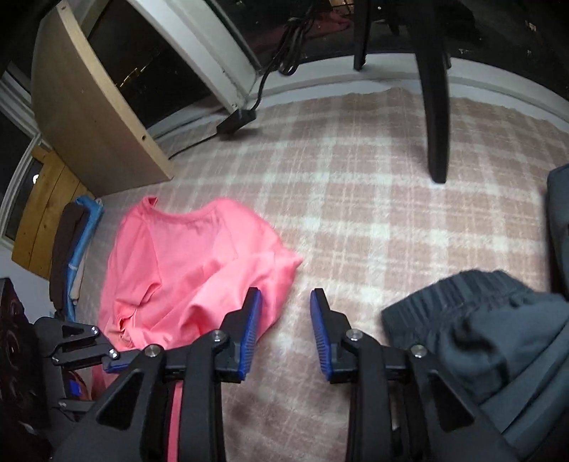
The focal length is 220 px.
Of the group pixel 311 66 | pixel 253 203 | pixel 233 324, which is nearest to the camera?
pixel 233 324

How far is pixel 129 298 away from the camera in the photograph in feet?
0.612

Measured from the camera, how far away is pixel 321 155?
0.561 ft

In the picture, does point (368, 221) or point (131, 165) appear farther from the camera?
point (131, 165)

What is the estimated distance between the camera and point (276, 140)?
203mm

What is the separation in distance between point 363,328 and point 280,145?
6.75 inches

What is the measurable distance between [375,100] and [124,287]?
333mm

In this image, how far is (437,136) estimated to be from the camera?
0.099 meters

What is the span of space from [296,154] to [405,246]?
0.120 meters

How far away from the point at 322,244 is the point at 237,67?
0.261 meters

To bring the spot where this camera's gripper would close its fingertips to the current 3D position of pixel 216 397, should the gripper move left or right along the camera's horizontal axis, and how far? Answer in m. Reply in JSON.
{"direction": "left", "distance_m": 0.022}

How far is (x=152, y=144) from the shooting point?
0.762 feet

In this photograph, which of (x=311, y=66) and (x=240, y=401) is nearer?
(x=240, y=401)

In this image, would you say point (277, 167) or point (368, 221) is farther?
point (277, 167)

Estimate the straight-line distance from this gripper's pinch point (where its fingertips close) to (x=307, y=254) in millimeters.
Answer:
31

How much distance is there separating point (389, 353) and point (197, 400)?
0.232 ft

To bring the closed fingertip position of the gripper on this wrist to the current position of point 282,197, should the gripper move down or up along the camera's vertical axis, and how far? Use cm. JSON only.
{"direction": "up", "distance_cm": 6.8}

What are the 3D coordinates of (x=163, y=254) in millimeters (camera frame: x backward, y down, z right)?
(-202, 19, -126)

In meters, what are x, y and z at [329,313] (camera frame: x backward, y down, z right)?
(-0.096, 0.035, 0.020)

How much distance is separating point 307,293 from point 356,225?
53 mm

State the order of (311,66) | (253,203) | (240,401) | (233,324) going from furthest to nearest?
(311,66) > (253,203) > (240,401) > (233,324)

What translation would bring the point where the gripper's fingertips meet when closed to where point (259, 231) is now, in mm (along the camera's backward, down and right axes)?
(-28, -40, -20)

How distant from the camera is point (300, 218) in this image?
0.156 meters

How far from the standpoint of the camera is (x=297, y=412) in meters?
0.099

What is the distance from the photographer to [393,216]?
127 mm

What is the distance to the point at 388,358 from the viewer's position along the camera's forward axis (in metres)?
0.068

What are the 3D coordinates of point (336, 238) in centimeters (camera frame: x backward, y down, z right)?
(-13.9, 0.1, 3.3)
